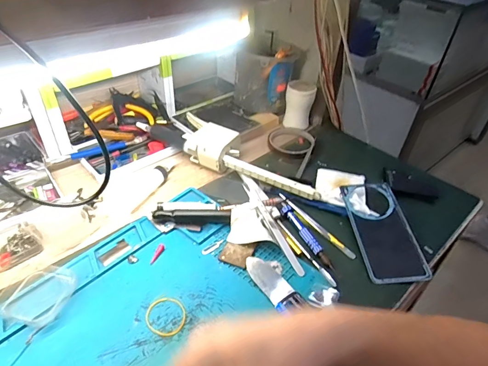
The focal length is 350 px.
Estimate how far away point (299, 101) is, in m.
0.65
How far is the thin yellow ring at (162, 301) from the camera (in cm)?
37.1
